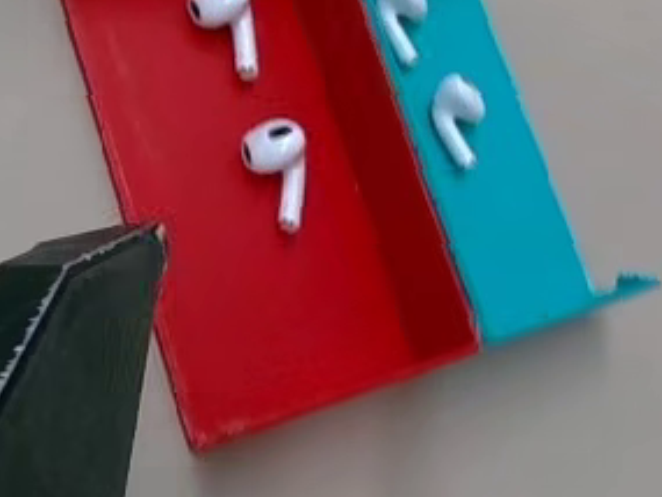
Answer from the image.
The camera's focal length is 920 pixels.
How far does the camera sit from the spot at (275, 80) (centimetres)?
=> 27.5 centimetres
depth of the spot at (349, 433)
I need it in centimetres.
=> 25.5 centimetres
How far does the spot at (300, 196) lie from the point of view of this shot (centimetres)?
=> 26.2 centimetres
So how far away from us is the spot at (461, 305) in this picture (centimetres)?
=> 24.6 centimetres
